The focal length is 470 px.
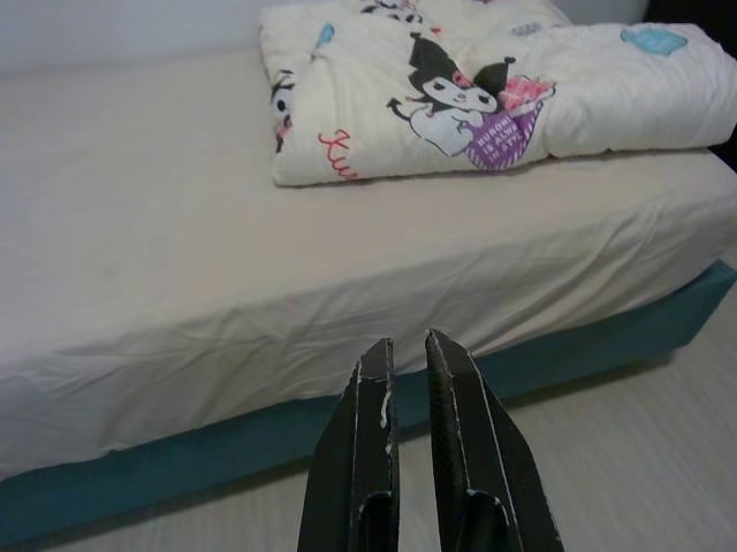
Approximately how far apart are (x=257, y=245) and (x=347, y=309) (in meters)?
0.14

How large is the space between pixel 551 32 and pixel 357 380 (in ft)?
2.71

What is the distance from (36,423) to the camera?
51.6 centimetres

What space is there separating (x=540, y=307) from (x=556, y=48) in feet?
1.31

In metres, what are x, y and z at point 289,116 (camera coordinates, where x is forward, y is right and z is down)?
(0.655, -0.117, -0.220)

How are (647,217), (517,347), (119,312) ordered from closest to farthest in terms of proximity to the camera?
(119,312) → (647,217) → (517,347)

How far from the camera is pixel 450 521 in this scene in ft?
0.24

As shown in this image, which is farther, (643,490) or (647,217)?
(643,490)

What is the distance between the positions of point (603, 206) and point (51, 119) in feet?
3.02

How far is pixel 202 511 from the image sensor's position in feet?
2.61

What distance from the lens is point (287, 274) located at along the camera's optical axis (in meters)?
0.55

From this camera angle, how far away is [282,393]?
601 mm

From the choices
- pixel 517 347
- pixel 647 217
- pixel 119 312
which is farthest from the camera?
pixel 517 347

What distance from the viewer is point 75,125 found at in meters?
0.82

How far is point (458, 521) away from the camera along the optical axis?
2.79 inches

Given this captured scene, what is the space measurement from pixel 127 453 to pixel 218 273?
0.947ft

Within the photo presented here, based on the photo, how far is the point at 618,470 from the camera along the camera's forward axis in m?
0.83

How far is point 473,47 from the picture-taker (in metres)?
0.76

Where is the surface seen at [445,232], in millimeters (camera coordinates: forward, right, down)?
(584, 87, -53)

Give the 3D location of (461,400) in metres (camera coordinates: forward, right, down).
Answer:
(0.082, 0.015, 0.022)

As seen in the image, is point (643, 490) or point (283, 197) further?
point (643, 490)

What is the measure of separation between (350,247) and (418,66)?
1.039 feet
